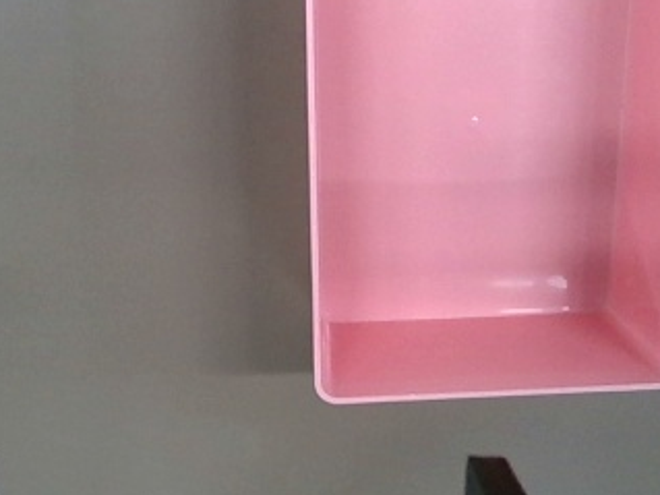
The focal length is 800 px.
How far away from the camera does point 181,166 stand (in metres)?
0.563

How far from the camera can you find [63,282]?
0.584 m

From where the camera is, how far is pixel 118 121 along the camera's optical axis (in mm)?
549

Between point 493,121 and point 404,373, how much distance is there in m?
0.188

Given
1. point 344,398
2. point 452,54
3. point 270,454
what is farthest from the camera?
point 270,454

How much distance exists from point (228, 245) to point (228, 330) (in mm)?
67

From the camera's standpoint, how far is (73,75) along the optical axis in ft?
1.759

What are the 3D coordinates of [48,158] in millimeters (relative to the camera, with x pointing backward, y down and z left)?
(-554, -63, 199)

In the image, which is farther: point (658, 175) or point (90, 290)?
point (90, 290)

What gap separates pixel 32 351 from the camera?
0.600 metres

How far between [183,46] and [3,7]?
12.4 centimetres

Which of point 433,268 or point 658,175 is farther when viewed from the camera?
point 433,268

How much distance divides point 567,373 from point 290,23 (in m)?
0.297

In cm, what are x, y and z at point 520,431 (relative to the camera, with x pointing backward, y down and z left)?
(-65.5, 14.4, -15.0)

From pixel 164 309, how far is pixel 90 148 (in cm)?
13.2

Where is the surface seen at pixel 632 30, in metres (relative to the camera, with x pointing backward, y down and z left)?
(-0.556, -0.152, -0.210)

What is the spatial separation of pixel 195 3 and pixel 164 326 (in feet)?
0.781

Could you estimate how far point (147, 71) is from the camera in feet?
1.771

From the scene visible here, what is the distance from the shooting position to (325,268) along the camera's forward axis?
23.54 inches

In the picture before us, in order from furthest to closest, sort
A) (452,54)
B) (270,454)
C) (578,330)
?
(270,454) → (578,330) → (452,54)

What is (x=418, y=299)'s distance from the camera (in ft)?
2.006

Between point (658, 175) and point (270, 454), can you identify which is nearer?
point (658, 175)

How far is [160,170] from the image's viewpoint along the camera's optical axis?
0.563m
